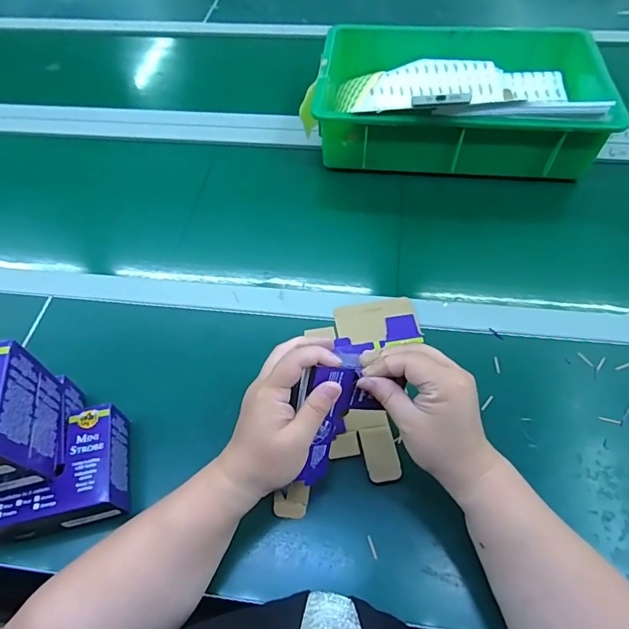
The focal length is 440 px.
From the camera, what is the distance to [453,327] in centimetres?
51.0

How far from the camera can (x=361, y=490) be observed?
0.403 metres

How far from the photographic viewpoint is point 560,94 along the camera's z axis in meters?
0.739

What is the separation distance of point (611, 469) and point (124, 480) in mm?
465

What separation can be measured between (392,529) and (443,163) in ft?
1.672

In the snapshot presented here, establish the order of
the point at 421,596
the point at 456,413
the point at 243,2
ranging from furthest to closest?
the point at 243,2 → the point at 421,596 → the point at 456,413

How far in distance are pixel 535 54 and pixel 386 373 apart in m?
0.691

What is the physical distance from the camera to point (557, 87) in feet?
2.441

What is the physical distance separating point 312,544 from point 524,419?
24.7 cm

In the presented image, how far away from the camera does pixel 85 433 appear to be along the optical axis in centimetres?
40.1

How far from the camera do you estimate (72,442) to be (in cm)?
39.5

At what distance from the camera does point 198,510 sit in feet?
1.078

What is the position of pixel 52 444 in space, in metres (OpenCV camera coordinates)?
(-0.238, 0.119, 0.389)

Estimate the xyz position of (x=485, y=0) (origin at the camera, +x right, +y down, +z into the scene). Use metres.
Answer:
(0.419, -0.763, 1.141)

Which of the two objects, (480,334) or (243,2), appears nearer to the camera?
(480,334)

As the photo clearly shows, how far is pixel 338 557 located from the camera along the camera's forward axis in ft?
1.225

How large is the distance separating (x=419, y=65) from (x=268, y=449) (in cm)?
70.4

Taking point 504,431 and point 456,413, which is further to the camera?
point 504,431

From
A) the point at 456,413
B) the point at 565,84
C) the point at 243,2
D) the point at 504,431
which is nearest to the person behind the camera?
the point at 456,413

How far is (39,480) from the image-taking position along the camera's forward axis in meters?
0.370

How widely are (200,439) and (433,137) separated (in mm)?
508

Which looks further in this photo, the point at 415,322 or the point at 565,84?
the point at 565,84

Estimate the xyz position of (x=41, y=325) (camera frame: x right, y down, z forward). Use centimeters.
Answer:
(-33.4, 1.5, 53.5)
